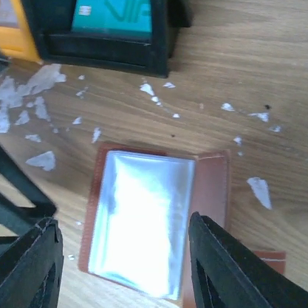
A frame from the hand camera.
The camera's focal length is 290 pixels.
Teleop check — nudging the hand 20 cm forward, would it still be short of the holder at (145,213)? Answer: Nope
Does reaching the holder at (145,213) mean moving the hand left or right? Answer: Right
